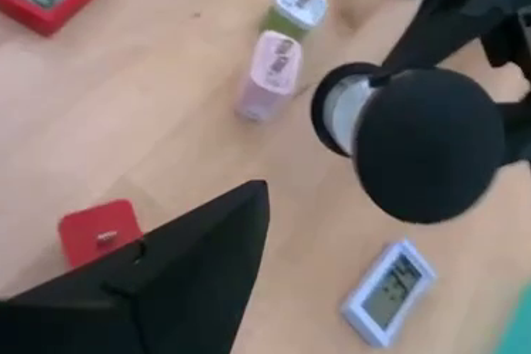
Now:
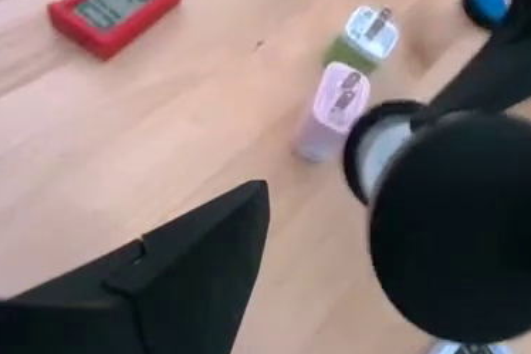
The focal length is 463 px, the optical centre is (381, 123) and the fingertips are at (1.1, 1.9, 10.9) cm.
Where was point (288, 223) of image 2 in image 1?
[237, 176]
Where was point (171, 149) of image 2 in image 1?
[121, 117]
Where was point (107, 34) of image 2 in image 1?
[48, 11]
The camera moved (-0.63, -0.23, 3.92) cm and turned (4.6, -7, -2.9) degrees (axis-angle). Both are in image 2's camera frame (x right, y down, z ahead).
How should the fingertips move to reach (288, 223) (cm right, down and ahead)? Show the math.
Same point in image 1: (237, 176)
Lens distortion: small
Without the rotation = (237, 176) rotated by (-4.6, 7, 2.9) degrees = (292, 206)
Shift in y = 206 - 223 = -17 px
Pixels from centre = 206 - 123 = 83 px
Depth = (focal length * move down - pixels from centre * move ahead) / shift = (463 * (-0.23) - 83 * 3.92) / (-17) = (-106.49 - 325.36) / (-17) = -431.85 / (-17) = 25.4 cm
Right of the camera = (x - centre x) * depth / focal length = (288 - 381) * 25.4 / 463 = -5.1 cm
Down from the camera = (y - centre y) * depth / focal length = (223 - 123) * 25.4 / 463 = 5.5 cm
Offset = (right, down, depth) - fingertips = (-5.1, 5.5, 25.4) - (1.1, 1.9, 10.9) = (-6.2, 3.6, 14.5) cm
Between the fingers? no
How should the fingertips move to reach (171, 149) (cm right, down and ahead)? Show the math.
Same point in image 1: (121, 117)
Lens distortion: small
Without the rotation = (121, 117) rotated by (-4.6, 7, 2.9) degrees = (190, 142)
Shift in x = 190 - 171 = 19 px
Pixels from centre = 190 - 381 = -191 px
Depth = (focal length * move right - pixels from centre * move ahead) / shift = (463 * (-0.63) - (-191) * 3.92) / 19 = (-291.69 - (-748.72)) / 19 = 457.03 / 19 = 24.1 cm
Right of the camera = (x - centre x) * depth / focal length = (171 - 381) * 24.1 / 463 = -10.9 cm
Down from the camera = (y - centre y) * depth / focal length = (149 - 123) * 24.1 / 463 = 1.4 cm
Offset = (right, down, depth) - fingertips = (-10.9, 1.4, 24.1) - (1.1, 1.9, 10.9) = (-12.0, -0.5, 13.2) cm
Between the fingers? no
